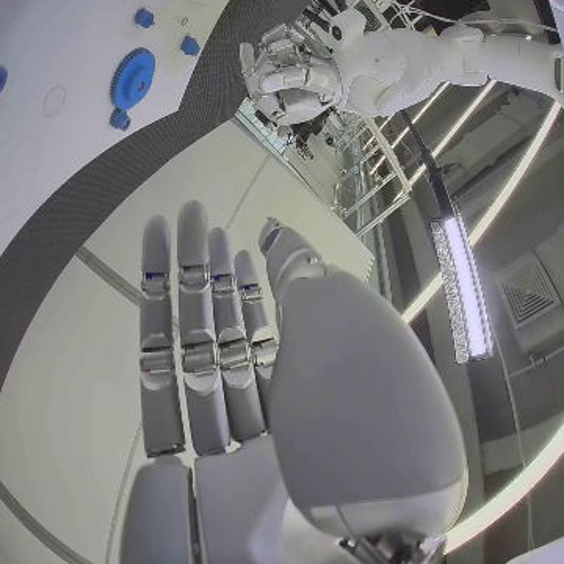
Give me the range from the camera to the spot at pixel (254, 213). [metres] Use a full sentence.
In this image, the depth of the spot at pixel (254, 213) is roughly 1.28 m.

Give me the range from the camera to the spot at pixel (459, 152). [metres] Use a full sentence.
In this image, the depth of the spot at pixel (459, 152) is roughly 2.54 m.

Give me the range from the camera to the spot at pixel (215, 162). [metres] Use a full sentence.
In this image, the depth of the spot at pixel (215, 162) is roughly 1.25 m.

